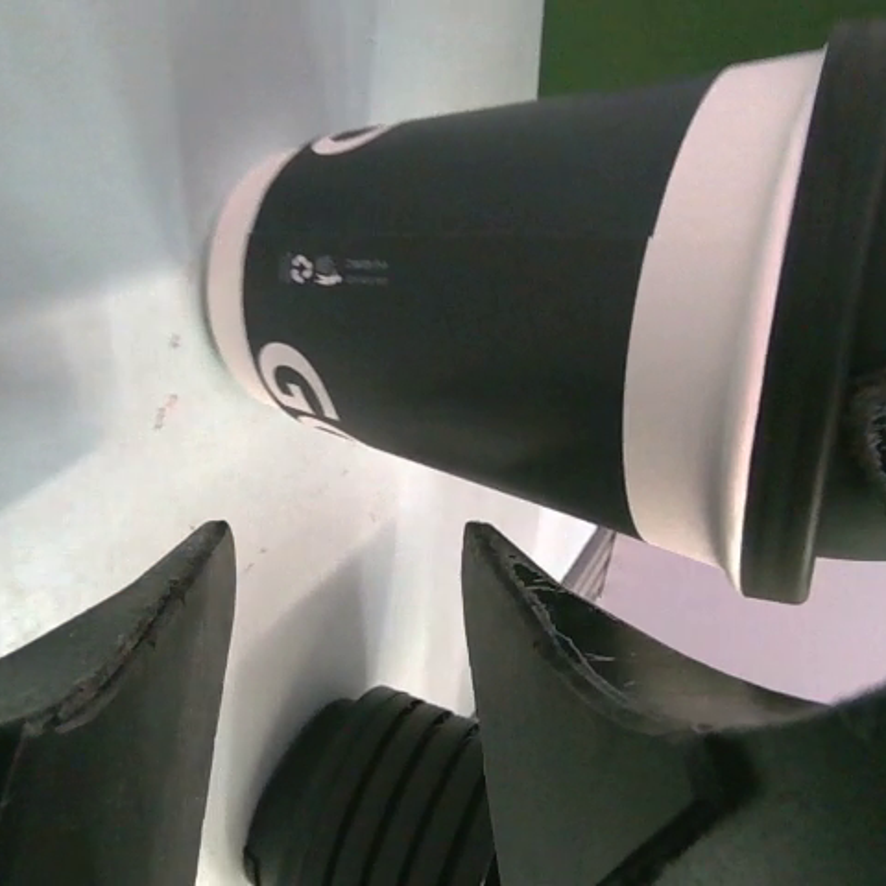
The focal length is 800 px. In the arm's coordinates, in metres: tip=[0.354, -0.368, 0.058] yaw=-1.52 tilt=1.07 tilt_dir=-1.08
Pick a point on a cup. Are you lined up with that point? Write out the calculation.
Cup: at (493, 333)
Going straight down, the gripper lands at: (156, 473)
Offset right in the picture ≈ 0.006 m
Offset up in the picture ≈ 0.044 m
Picture right, in the arm's axes = (cos(yaw), sin(yaw)) = (cos(-1.52), sin(-1.52)) = (0.051, -0.999)
Picture up, in the arm's axes = (-sin(yaw), cos(yaw)) = (0.999, 0.051)
Move = offset right * picture right + offset up * picture up = 0.006 * (0.051, -0.999) + 0.044 * (0.999, 0.051) = (0.044, -0.004) m
Goal = tip + move = (0.354, -0.368) + (0.044, -0.004) = (0.398, -0.372) m
Distance to move = sqrt(0.044^2 + (-0.004)^2) = 0.044 m
Lined up (within 0.02 m)? 0.044 >= 0.02, so no
